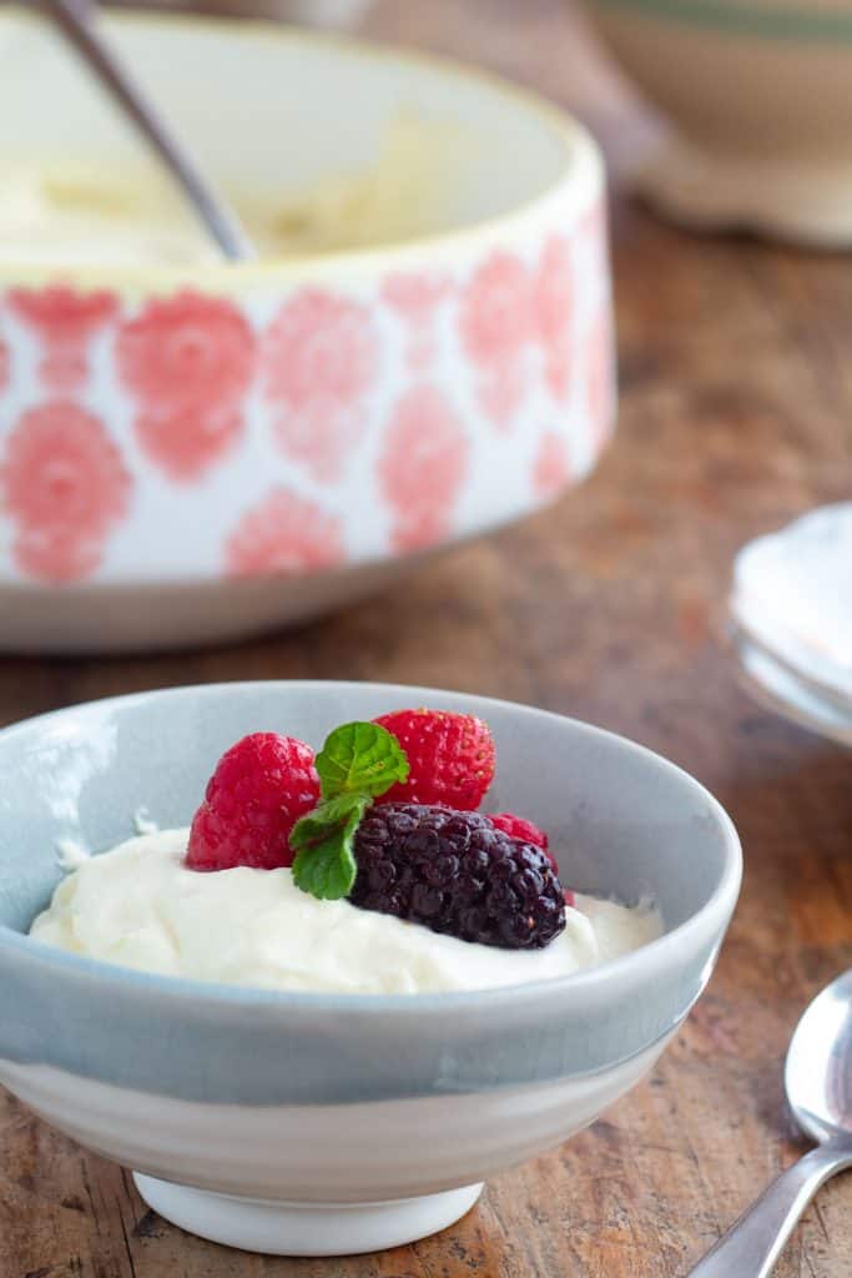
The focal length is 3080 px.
**Question:** I'd like to know the width of the strawberry near (442, 758). Roughly is fine. Answer in a sentence.
**Answer:** I'd say 2 centimetres.

**Question:** need width of the blackberry near (457, 876)
Roughly is fine. Tell me briefly.
**Answer:** About 2 centimetres across.

**Question:** What does the whipped cream near (297, 932) measure lengthwise? Roughly is fine. Tell me briefly.
**Answer:** 9 centimetres end to end.

**Question:** Depth of the strawberry near (442, 758) from the viewer? Roughly is fine. Tell me briefly.
**Answer:** Maybe 49 centimetres.

